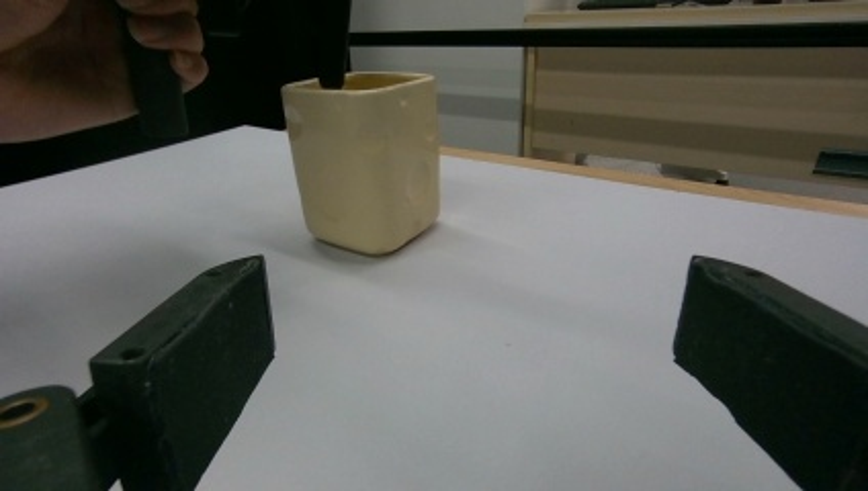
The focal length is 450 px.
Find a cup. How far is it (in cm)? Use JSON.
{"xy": [363, 129], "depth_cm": 25.7}
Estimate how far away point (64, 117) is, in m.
0.235
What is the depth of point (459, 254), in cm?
30.5
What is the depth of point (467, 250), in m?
0.310
